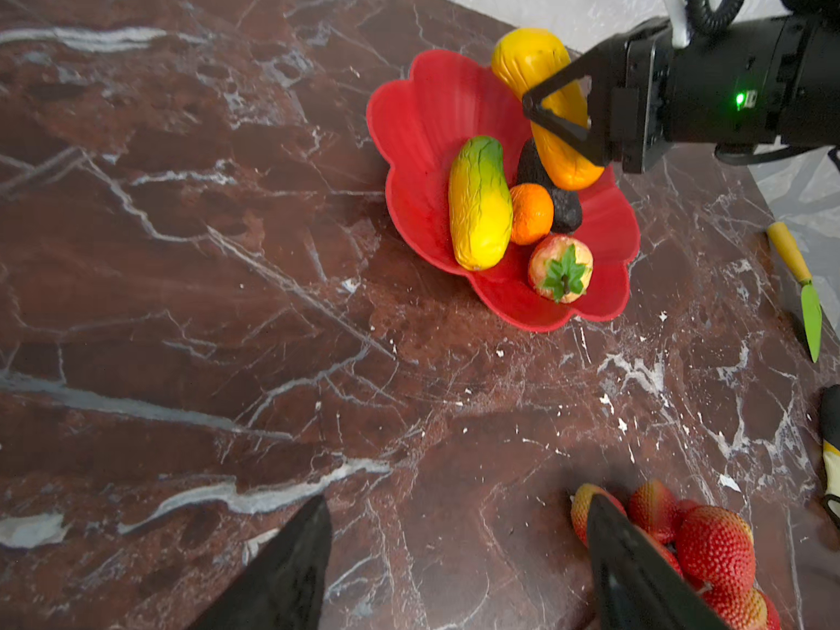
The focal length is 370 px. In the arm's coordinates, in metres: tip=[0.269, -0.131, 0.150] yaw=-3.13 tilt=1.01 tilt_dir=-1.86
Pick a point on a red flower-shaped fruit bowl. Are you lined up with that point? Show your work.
Red flower-shaped fruit bowl: pixel (429, 122)
Spot straight below the gripper: (348, 514)
Offset right in the picture ~ 0.026 m
Offset up in the picture ~ 0.278 m
Picture right, in the arm's axes = (cos(yaw), sin(yaw)) = (cos(-3.13), sin(-3.13)) = (-1.000, -0.012)
Picture up, in the arm's axes = (-sin(yaw), cos(yaw)) = (0.012, -1.000)
Move = offset right * picture right + offset up * picture up = 0.026 * (-1.000, -0.012) + 0.278 * (0.012, -1.000) = (-0.023, -0.278) m
Target = tip + move = (0.269, -0.131) + (-0.023, -0.278) = (0.246, -0.409) m
Length of the move = sqrt((-0.023)**2 + (-0.278)**2) = 0.279 m
Lined up (within 0.02 m)? 0.279 >= 0.02, so no
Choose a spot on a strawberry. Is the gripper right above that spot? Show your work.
Strawberry: pixel (560, 260)
Spot straight below the gripper: (348, 514)
Offset right in the picture ~ 0.126 m
Offset up in the picture ~ 0.158 m
Picture right, in the arm's axes = (cos(yaw), sin(yaw)) = (cos(-3.13), sin(-3.13)) = (-1.000, -0.012)
Picture up, in the arm's axes = (-sin(yaw), cos(yaw)) = (0.012, -1.000)
Move = offset right * picture right + offset up * picture up = 0.126 * (-1.000, -0.012) + 0.158 * (0.012, -1.000) = (-0.124, -0.160) m
Target = tip + move = (0.269, -0.131) + (-0.124, -0.160) = (0.145, -0.291) m
Length of the move = sqrt((-0.124)**2 + (-0.160)**2) = 0.202 m
Lined up (within 0.02 m)? 0.202 >= 0.02, so no
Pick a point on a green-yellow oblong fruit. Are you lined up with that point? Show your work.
Green-yellow oblong fruit: pixel (478, 207)
Spot straight below the gripper: (348, 514)
Offset right in the picture ~ 0.062 m
Offset up in the picture ~ 0.190 m
Picture right, in the arm's axes = (cos(yaw), sin(yaw)) = (cos(-3.13), sin(-3.13)) = (-1.000, -0.012)
Picture up, in the arm's axes = (-sin(yaw), cos(yaw)) = (0.012, -1.000)
Move = offset right * picture right + offset up * picture up = 0.062 * (-1.000, -0.012) + 0.190 * (0.012, -1.000) = (-0.060, -0.191) m
Target = tip + move = (0.269, -0.131) + (-0.060, -0.191) = (0.209, -0.322) m
Length of the move = sqrt((-0.060)**2 + (-0.191)**2) = 0.200 m
Lined up (within 0.02 m)? 0.200 >= 0.02, so no
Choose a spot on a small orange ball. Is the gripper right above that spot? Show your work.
Small orange ball: pixel (530, 213)
Spot straight below the gripper: (348, 514)
Offset right in the picture ~ 0.111 m
Offset up in the picture ~ 0.203 m
Picture right, in the arm's axes = (cos(yaw), sin(yaw)) = (cos(-3.13), sin(-3.13)) = (-1.000, -0.012)
Picture up, in the arm's axes = (-sin(yaw), cos(yaw)) = (0.012, -1.000)
Move = offset right * picture right + offset up * picture up = 0.111 * (-1.000, -0.012) + 0.203 * (0.012, -1.000) = (-0.109, -0.204) m
Target = tip + move = (0.269, -0.131) + (-0.109, -0.204) = (0.160, -0.335) m
Length of the move = sqrt((-0.109)**2 + (-0.204)**2) = 0.231 m
Lined up (within 0.02 m)? 0.231 >= 0.02, so no
